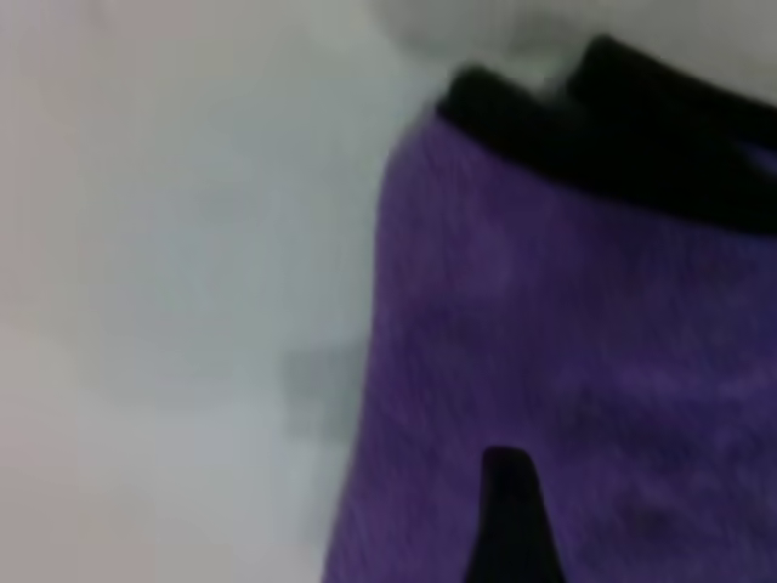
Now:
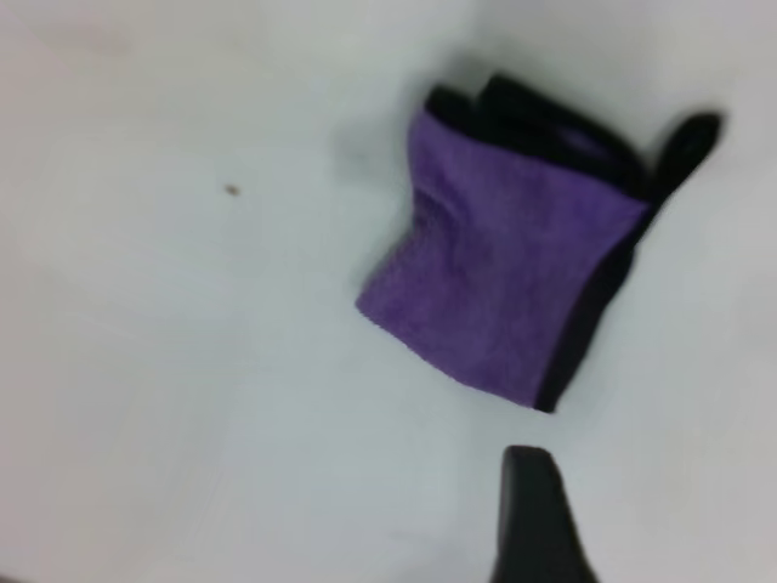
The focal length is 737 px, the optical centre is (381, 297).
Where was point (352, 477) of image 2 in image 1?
out of view
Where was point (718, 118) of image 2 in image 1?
out of view
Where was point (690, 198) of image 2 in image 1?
out of view
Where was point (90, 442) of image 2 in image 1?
out of view
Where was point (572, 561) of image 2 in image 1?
on the gripper
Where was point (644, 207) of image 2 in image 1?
out of view
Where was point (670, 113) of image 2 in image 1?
out of view
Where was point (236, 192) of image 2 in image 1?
out of view
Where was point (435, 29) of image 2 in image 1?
out of view
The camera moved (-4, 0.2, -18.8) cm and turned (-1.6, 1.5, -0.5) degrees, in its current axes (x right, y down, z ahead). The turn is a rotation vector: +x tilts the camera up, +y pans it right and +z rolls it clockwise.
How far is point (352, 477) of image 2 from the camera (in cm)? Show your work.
In image 1: out of view, so can't triangulate
Estimated depth ~ 38.7 cm
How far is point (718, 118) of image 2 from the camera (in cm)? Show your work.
In image 1: out of view, so can't triangulate
Estimated depth ~ 31.6 cm
